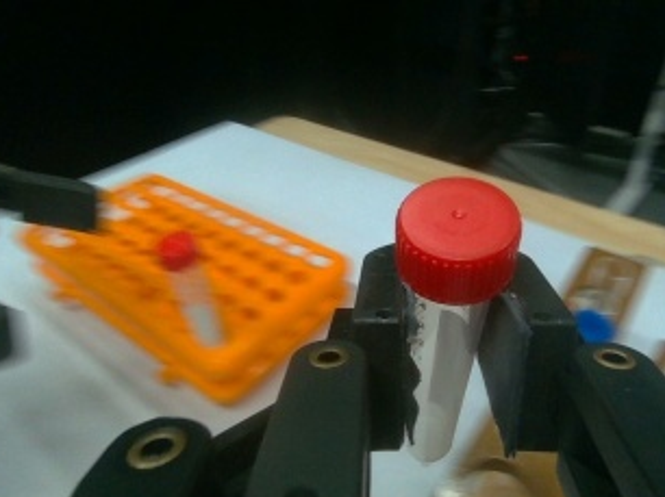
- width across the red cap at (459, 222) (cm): 2.0
